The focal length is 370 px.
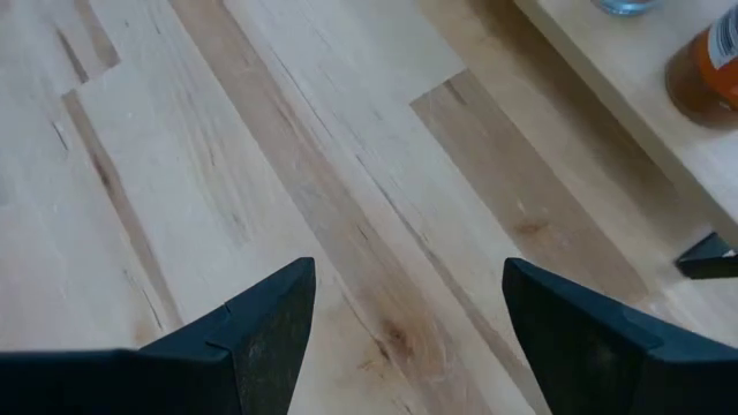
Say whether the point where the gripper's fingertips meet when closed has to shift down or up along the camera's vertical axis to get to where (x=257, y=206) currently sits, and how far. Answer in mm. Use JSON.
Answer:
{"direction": "up", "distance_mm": 20}

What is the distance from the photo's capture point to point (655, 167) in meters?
0.208

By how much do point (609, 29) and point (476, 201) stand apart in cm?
10.4

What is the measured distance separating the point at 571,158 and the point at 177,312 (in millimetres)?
232

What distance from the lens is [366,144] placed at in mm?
215

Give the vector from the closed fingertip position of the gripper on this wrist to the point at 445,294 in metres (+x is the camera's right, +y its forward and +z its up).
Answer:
(0.026, 0.086, -0.026)

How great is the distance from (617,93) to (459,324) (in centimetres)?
13.4

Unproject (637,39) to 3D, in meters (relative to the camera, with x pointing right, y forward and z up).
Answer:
(0.125, 0.177, 0.081)

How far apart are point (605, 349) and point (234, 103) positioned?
0.221 metres

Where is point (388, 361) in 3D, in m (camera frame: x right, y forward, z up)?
(0.006, 0.188, -0.077)

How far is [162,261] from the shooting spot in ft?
0.663

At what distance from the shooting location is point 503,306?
0.193 metres

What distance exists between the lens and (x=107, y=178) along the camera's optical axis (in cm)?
21.4

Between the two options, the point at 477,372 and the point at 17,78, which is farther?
the point at 17,78

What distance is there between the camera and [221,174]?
8.39 inches

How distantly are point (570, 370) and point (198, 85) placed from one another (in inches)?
9.37

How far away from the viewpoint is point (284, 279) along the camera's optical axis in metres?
0.089

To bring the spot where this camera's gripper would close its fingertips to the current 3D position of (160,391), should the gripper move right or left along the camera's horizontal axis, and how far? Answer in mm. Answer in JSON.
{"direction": "left", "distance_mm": 35}

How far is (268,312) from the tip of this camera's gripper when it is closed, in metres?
0.049

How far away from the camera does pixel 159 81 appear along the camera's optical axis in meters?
0.228

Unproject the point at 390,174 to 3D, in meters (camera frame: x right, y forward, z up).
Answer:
(0.008, 0.211, 0.020)

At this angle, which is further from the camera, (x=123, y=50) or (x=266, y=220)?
(x=123, y=50)

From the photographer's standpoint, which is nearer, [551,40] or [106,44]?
[551,40]

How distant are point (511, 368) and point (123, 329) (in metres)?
0.201

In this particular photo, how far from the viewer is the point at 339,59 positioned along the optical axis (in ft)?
0.750
